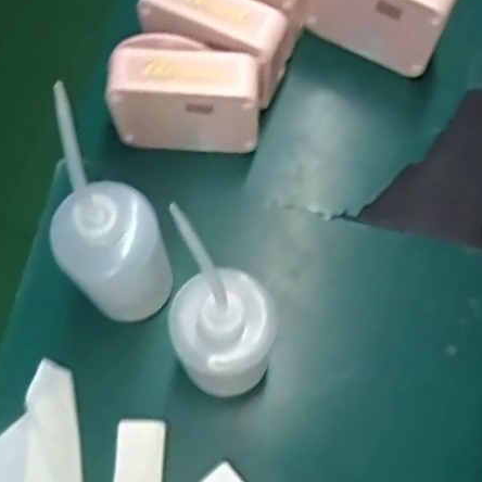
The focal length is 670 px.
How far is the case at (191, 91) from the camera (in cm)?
60.5
